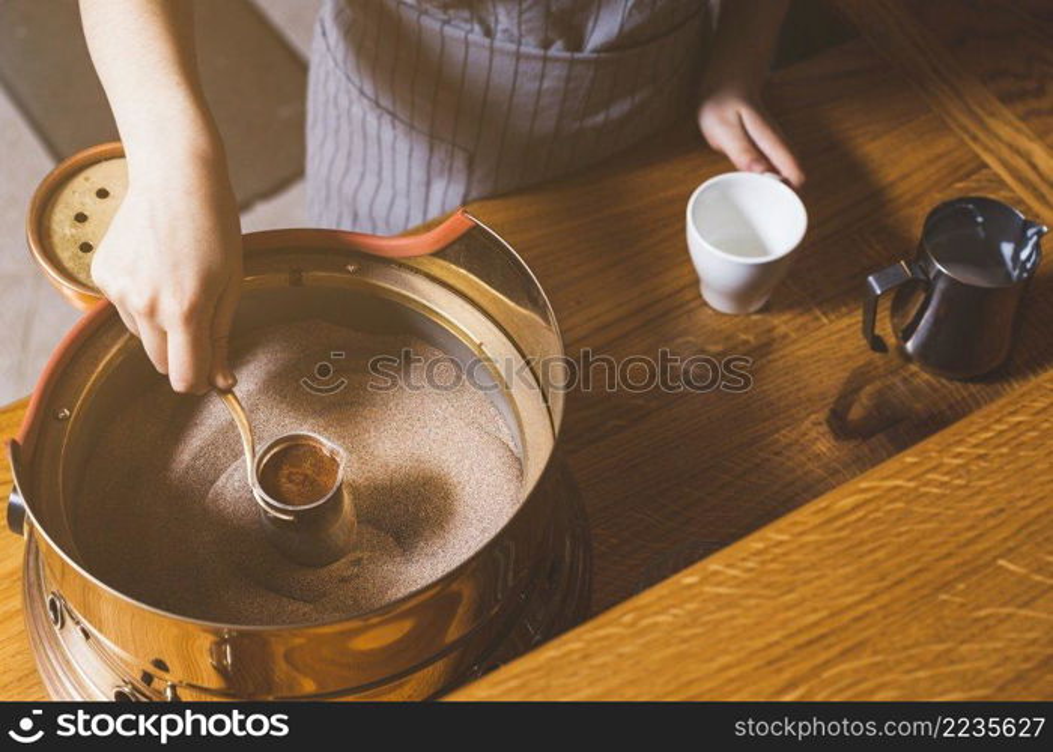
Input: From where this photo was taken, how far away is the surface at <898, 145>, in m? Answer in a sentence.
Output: It's 1.122 m away.
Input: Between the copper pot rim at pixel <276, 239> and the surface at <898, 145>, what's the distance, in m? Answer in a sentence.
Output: It's about 0.485 m.
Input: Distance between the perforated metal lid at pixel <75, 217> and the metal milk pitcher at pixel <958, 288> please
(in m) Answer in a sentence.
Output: It comes to 0.544 m.
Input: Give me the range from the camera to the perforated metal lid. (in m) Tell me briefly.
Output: Around 0.945 m.
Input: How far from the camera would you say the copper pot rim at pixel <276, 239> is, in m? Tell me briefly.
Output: Depth: 0.888 m.
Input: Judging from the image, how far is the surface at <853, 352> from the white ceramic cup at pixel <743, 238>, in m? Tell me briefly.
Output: Close to 0.114 m.
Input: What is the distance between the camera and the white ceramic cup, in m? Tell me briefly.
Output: Estimated at 1.073 m.
